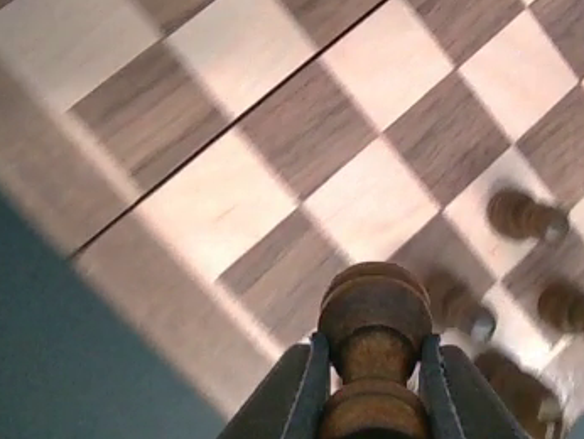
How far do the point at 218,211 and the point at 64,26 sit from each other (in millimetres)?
62

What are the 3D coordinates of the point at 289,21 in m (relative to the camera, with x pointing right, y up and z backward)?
(-0.001, 0.055, -0.181)

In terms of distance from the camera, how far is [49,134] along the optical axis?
0.575 ft

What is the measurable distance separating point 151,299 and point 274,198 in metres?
0.042

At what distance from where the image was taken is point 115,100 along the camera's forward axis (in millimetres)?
177

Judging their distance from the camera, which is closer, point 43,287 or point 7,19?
point 7,19

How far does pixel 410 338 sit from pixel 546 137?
0.126 meters

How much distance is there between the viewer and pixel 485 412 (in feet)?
0.228

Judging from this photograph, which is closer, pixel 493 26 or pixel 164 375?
pixel 493 26

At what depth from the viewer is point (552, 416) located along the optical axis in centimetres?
16.8

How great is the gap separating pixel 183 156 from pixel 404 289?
0.313 feet

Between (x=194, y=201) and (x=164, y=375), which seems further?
(x=164, y=375)

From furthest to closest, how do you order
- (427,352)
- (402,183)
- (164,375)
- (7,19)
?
1. (164,375)
2. (402,183)
3. (7,19)
4. (427,352)

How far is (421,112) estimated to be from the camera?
19.0 cm

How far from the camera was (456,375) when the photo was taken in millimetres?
79

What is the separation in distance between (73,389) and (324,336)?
136 mm

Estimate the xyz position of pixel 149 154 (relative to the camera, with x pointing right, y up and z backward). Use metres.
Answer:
(-0.037, 0.017, -0.180)

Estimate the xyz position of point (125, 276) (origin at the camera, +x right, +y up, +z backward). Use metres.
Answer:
(-0.043, -0.014, -0.183)

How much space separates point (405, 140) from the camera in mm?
190

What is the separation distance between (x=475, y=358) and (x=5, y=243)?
0.142m

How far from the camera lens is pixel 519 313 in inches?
8.02

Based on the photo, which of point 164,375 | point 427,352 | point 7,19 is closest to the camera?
point 427,352

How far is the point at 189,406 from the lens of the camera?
0.216m
